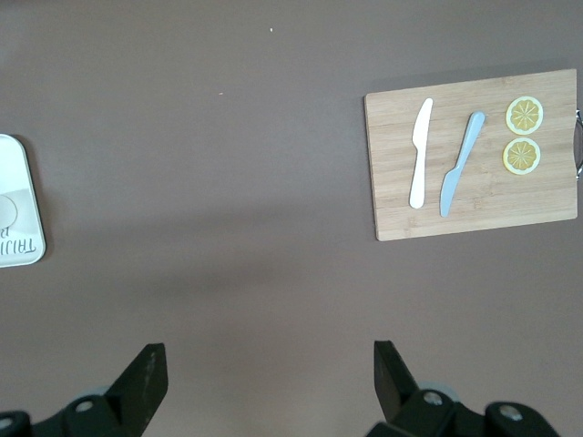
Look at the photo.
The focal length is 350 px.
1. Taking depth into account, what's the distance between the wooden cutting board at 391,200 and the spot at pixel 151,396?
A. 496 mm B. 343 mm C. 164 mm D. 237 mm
A
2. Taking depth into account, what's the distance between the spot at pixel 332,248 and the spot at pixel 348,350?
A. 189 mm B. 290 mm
A
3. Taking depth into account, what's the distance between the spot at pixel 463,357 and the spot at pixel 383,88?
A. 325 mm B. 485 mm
B
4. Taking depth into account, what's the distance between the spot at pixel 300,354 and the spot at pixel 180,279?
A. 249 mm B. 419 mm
A
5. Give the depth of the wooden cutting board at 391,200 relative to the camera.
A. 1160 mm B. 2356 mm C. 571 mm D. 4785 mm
C
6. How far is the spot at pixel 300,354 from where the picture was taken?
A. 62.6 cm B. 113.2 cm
A
